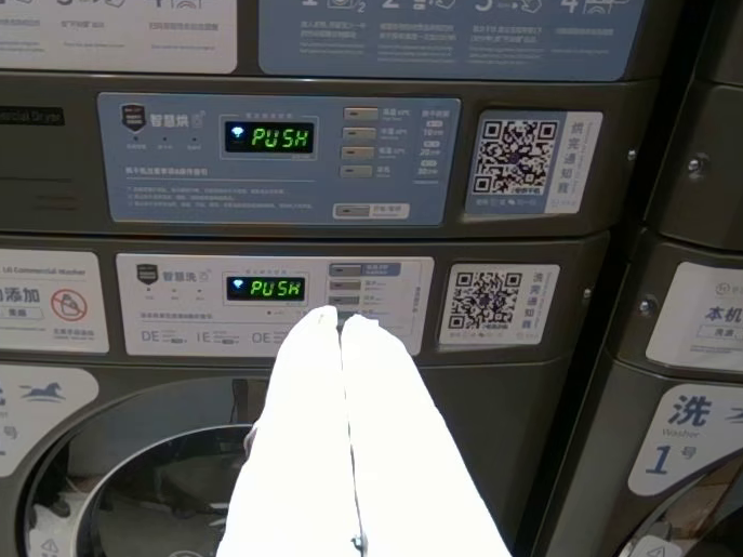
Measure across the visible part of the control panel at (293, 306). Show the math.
True size ≈ 27.9 cm
Edge pixels: (122, 304), (426, 308)
Size in the image = sqrt((426 - 122)^2 + (308 - 304)^2) = 304 px
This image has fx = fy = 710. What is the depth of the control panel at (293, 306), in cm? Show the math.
Distance = focal length * true size / size in the image = 710 * 27.9 / 304 = 65.2 cm
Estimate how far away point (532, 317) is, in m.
0.680
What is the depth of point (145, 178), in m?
0.578
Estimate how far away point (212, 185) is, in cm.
58.1
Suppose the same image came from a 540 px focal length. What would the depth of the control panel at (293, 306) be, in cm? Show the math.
Distance = focal length * true size / size in the image = 540 * 27.9 / 304 = 49.6 cm
